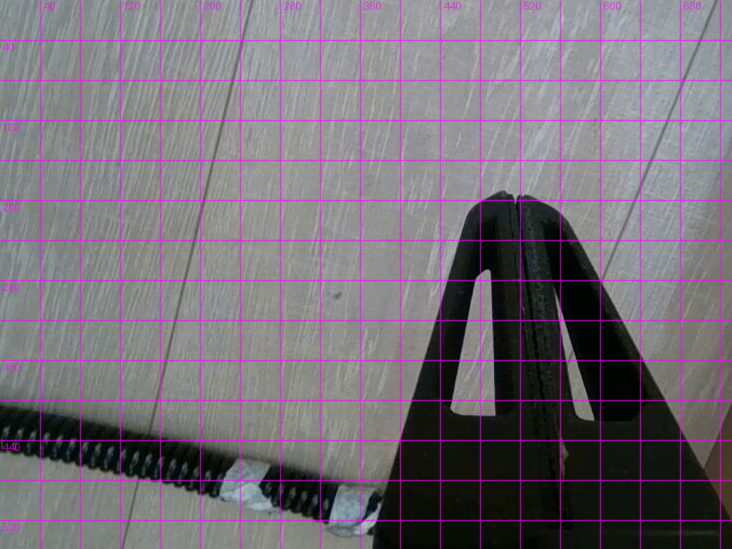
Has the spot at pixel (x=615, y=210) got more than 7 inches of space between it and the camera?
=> yes
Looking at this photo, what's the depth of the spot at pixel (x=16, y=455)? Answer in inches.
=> 14.7 inches
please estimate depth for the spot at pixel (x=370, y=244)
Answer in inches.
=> 12.9 inches
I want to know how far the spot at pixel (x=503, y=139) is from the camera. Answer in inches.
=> 12.1 inches
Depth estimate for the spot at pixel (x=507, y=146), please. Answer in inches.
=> 12.2 inches
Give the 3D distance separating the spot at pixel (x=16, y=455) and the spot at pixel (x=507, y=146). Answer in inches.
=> 11.8 inches
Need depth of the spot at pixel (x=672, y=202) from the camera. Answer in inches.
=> 12.4 inches
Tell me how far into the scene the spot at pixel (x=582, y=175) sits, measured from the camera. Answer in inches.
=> 12.3 inches
